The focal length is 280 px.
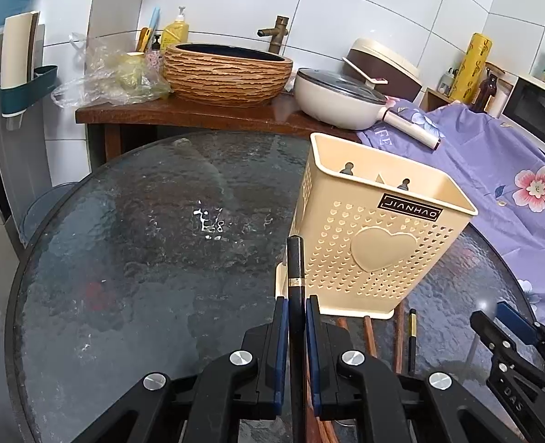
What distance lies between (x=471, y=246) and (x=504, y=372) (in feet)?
1.33

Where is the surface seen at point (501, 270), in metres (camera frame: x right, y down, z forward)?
(0.438, 0.091, 0.403)

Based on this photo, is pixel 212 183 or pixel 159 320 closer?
pixel 159 320

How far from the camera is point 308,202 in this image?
0.20 m

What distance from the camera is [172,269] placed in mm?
281

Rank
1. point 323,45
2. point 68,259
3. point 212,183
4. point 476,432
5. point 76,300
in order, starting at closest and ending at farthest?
point 476,432
point 76,300
point 68,259
point 212,183
point 323,45

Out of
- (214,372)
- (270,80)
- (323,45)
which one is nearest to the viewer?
(214,372)

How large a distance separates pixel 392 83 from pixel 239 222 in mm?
815

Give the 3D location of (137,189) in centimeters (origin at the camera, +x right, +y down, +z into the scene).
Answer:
(-19.4, -4.6, 37.2)

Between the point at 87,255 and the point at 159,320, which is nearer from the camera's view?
the point at 159,320

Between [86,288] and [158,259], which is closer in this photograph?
[86,288]

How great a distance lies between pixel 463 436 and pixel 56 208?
1.431 feet

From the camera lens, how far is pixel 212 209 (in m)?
0.37

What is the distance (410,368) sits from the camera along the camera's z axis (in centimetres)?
23.0

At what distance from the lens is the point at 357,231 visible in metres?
0.20

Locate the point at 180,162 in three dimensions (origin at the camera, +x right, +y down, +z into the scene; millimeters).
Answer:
(-155, -100, 451)

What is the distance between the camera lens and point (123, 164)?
0.41 m

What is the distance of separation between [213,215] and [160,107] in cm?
44.2

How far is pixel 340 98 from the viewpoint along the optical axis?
2.209 ft

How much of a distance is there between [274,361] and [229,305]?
7.63 inches

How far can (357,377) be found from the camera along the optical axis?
66 millimetres

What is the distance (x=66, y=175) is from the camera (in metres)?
0.73

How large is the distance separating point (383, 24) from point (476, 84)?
1.552ft
